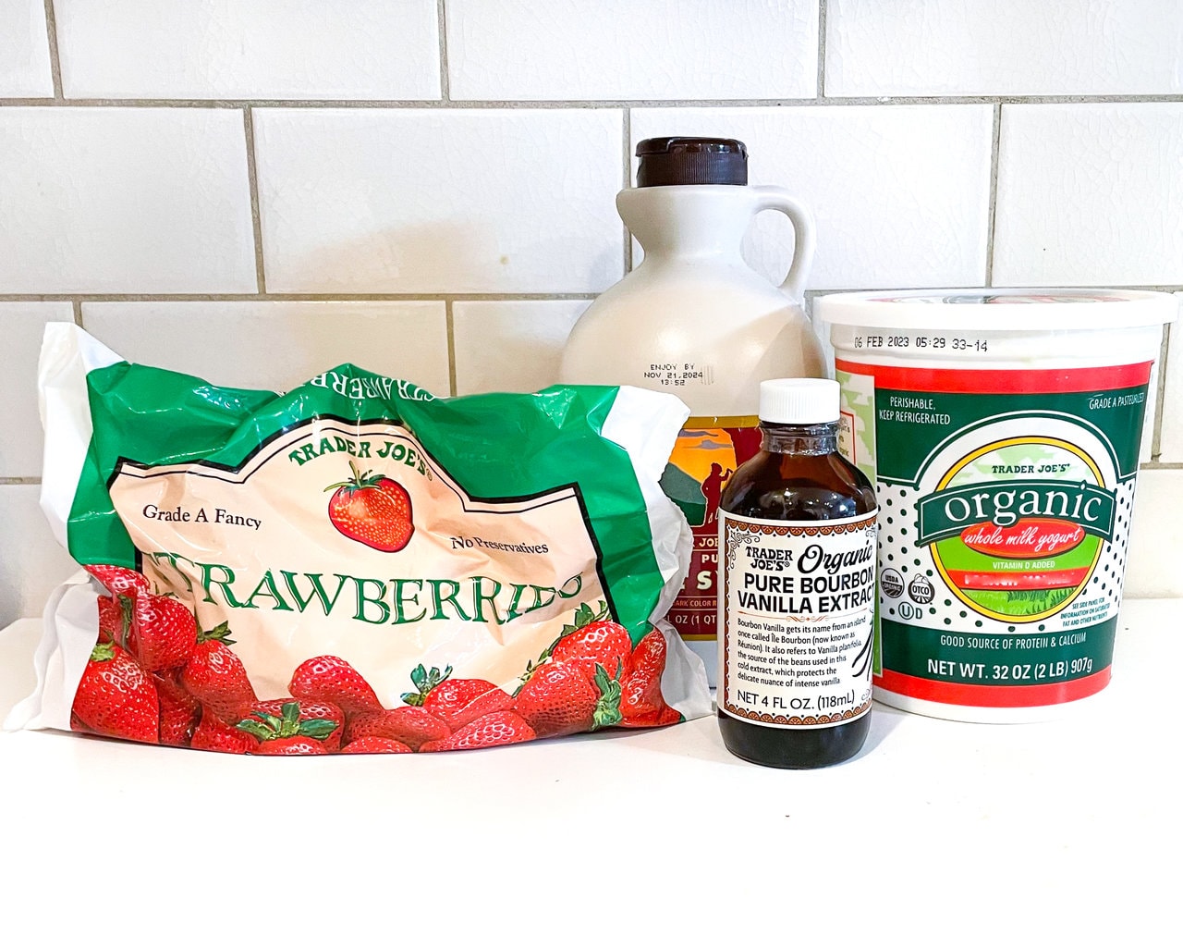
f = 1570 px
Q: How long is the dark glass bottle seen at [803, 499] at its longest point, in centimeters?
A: 12.1 centimeters
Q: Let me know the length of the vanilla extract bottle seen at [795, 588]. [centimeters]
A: 12.1 centimeters
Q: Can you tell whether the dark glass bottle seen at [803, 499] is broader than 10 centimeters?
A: No
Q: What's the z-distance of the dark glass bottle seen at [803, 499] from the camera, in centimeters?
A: 48.6 centimeters
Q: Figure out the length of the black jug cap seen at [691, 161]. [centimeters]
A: 3.8 centimeters
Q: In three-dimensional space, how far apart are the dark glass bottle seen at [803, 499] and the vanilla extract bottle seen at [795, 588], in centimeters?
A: 2.8 centimeters
